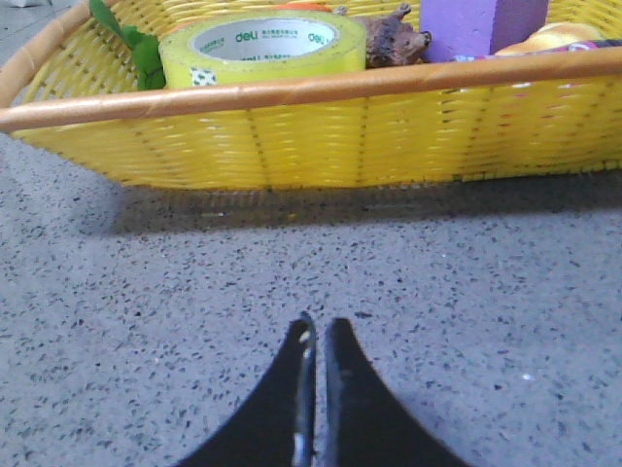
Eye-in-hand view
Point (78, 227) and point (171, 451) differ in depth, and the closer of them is point (171, 451).
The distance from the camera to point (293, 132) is 190 millimeters.
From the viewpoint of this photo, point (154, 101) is 172 millimeters away.
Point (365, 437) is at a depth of 69 millimeters.
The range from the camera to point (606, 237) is 200 millimeters.
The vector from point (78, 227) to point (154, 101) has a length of 91 millimeters.
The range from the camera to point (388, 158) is 209 millimeters.
